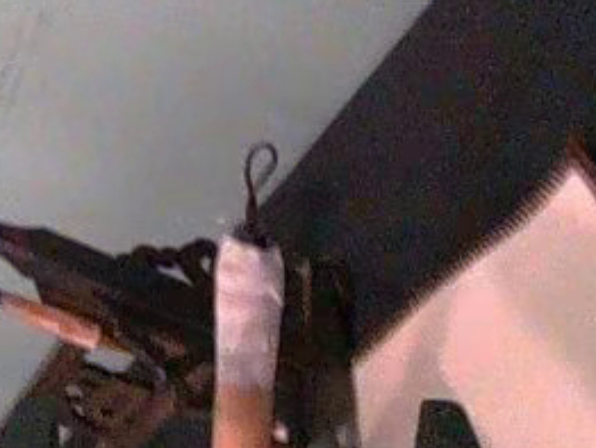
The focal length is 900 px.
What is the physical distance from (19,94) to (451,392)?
281 millimetres

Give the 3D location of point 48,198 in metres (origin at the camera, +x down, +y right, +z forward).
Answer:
(-0.015, -0.147, 0.517)

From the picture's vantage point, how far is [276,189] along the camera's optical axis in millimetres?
503

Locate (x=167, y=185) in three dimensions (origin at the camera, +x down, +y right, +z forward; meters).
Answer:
(-0.023, -0.076, 0.510)

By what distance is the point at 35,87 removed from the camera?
0.456 m

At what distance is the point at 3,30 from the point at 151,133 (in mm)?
97

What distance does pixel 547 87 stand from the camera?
1.038ft

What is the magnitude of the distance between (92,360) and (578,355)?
0.215 meters

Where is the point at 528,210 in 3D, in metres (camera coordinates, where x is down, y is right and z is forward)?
(-0.005, 0.073, 0.296)

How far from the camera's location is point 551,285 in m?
0.276

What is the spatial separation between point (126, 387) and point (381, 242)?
120 mm

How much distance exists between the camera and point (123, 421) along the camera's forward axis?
0.384 metres

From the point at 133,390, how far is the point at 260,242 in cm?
19.3

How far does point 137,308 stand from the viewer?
1.036 ft

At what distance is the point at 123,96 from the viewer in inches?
18.21

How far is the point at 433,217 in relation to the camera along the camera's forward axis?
351 mm

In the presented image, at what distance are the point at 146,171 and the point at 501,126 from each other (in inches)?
9.18

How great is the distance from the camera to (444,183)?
353 millimetres
